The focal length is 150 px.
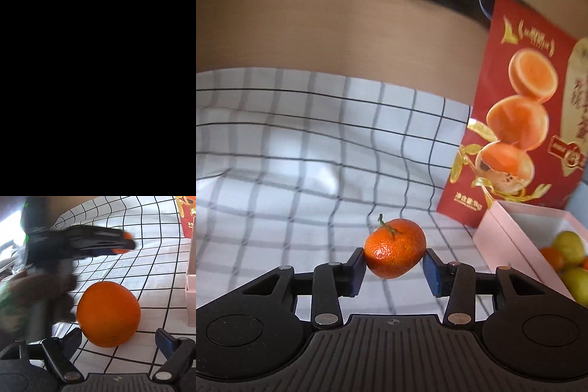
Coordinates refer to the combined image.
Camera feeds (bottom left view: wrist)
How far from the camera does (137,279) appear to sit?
267 mm

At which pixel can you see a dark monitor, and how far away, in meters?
[2, 205], 0.459 meters

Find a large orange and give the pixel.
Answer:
(108,313)

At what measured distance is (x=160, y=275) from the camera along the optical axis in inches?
9.62

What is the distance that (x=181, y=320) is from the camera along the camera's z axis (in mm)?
160

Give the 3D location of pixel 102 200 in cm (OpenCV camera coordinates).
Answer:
(0.5, -29.1, 42.0)

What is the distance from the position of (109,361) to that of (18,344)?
0.112 meters

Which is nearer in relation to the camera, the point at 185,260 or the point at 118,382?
the point at 118,382

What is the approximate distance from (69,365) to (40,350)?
0.030 meters

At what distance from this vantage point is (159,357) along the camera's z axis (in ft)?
0.458

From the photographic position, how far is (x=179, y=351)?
71mm

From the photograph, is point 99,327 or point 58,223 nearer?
point 99,327

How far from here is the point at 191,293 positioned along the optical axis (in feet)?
0.389

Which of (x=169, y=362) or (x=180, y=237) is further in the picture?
(x=180, y=237)

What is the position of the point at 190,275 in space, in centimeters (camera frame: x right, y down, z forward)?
(7.6, -1.5, 11.1)

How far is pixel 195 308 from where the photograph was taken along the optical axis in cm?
12.7

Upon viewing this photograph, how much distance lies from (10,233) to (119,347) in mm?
614

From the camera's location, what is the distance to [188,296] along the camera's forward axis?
0.403 feet

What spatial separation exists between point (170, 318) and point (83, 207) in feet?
1.510
